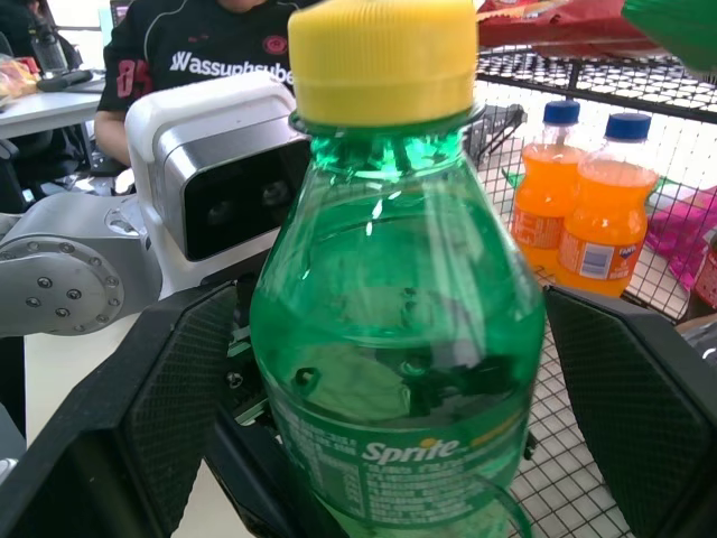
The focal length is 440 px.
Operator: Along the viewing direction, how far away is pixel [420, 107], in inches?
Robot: 2.5in.
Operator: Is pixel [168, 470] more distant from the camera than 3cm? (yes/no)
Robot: Yes
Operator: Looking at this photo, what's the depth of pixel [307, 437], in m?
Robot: Roughly 0.087m.
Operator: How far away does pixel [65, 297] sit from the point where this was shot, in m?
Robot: It's about 0.208m away.
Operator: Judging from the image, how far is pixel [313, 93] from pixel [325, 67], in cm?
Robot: 0.5cm or so.
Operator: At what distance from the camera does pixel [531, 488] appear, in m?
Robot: It's about 0.255m away.
